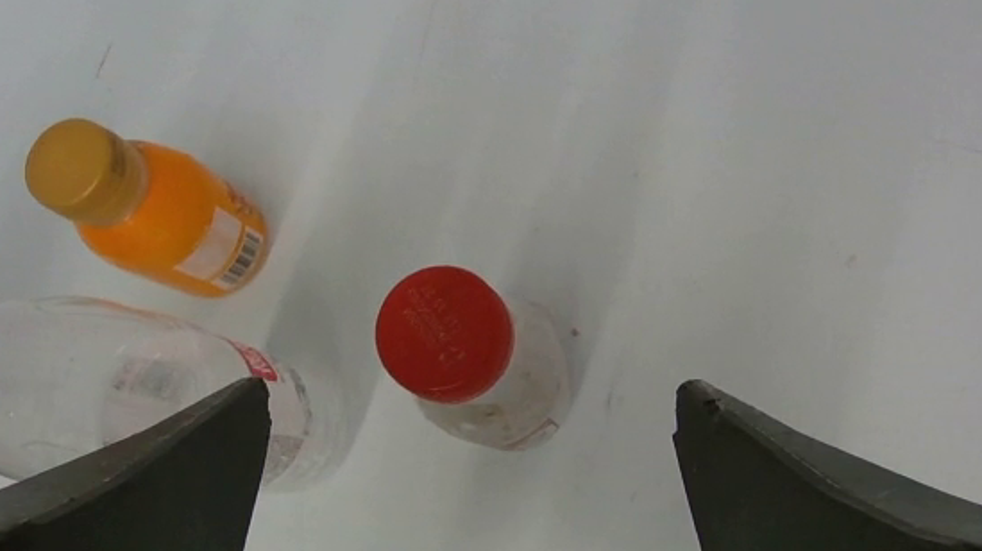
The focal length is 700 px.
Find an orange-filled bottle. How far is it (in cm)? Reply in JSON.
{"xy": [142, 203], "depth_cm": 29.6}
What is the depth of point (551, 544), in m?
0.326
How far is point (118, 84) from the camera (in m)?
0.425
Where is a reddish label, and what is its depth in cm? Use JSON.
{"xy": [245, 351], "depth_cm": 26.8}
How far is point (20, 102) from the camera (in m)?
0.436
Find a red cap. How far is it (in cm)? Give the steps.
Location: (444, 330)
Endpoints: (396, 287), (493, 384)
Size in pixels = sqrt((493 - 396)**2 + (384 - 287)**2) = 137 px
Physical size ~ 4.1 cm
Distance = focal length * physical size / size in pixels = 700 * 4.1 / 137 = 20.9 cm
